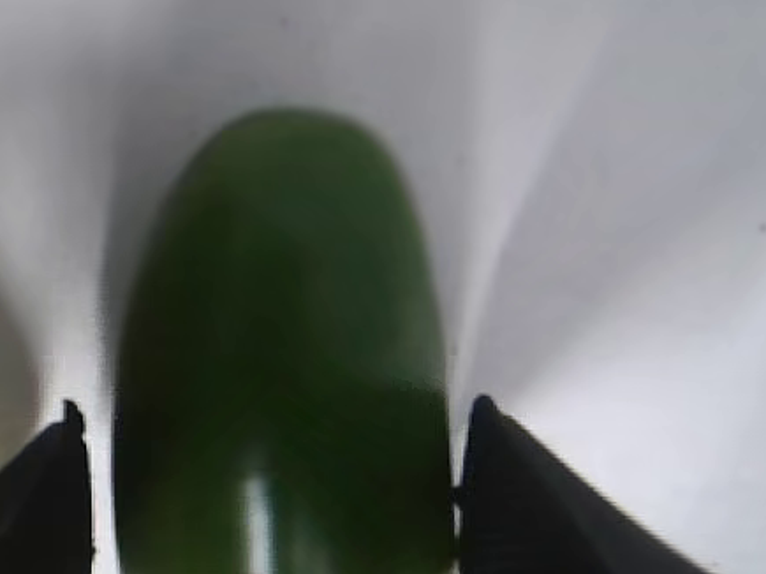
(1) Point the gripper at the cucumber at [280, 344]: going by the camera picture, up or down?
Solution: up
